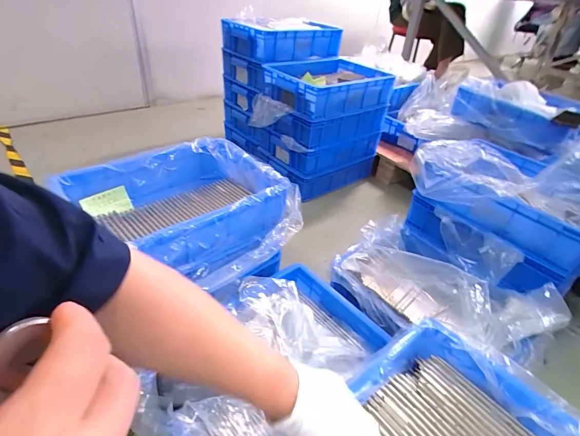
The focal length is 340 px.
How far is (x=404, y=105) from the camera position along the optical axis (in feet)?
5.107

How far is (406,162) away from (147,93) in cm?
144.9

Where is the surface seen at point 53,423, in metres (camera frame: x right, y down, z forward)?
(-0.073, 0.063, 0.104)

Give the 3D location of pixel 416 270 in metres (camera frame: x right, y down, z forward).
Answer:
(0.271, 0.113, 0.724)

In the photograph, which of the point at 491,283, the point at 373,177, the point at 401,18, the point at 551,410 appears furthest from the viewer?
the point at 401,18

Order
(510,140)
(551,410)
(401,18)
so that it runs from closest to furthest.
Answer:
(551,410)
(510,140)
(401,18)

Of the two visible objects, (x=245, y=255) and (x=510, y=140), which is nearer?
(x=245, y=255)

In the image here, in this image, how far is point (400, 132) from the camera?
57.57 inches

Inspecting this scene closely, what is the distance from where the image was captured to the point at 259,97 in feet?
4.044

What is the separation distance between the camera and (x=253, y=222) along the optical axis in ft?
2.324

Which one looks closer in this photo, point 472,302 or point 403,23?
point 472,302

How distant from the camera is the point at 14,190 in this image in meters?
0.228

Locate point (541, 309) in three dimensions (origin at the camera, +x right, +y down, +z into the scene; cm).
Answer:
(44.9, 16.3, 60.5)

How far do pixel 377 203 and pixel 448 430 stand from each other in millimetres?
936

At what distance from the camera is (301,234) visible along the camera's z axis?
1.155 meters

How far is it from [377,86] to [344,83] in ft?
0.584

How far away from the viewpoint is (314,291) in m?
0.824

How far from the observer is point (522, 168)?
0.970 metres

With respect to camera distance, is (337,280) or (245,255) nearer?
(245,255)

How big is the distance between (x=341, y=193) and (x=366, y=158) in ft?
0.576

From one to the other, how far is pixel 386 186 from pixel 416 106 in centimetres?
42.0

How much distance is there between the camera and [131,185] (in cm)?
78.8

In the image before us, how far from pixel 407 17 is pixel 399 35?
257mm
